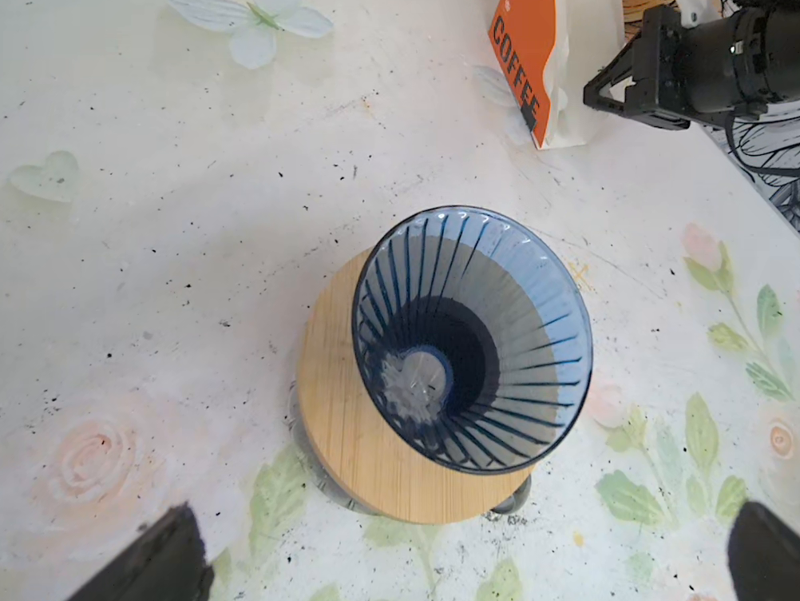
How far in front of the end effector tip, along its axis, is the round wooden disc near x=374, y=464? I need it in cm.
9.3
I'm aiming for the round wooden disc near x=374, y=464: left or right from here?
left
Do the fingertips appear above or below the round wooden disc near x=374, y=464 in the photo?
below
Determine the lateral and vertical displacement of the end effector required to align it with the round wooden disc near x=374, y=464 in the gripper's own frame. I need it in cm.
3.7 left, 8.7 down
